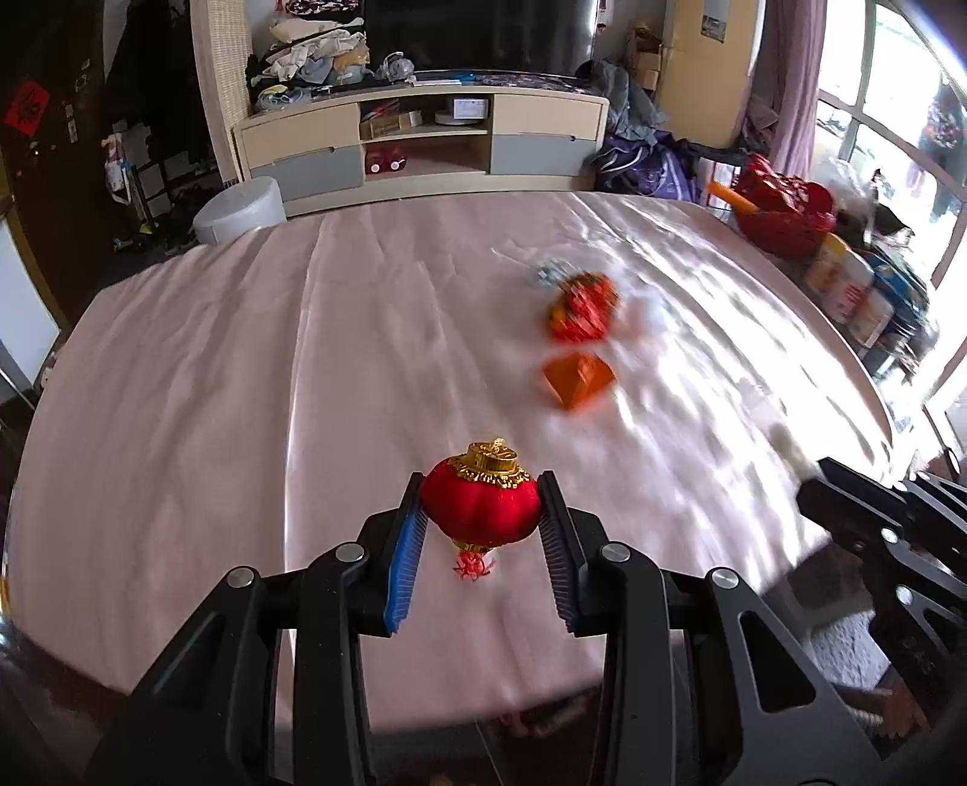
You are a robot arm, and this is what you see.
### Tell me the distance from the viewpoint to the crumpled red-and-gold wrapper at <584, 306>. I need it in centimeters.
27.1

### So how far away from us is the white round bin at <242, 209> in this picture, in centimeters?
82.6

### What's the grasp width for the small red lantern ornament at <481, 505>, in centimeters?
3.1

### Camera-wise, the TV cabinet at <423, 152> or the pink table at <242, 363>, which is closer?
pink table

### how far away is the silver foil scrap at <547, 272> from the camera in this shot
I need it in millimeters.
333

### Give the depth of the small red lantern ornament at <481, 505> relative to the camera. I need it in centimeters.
9.5

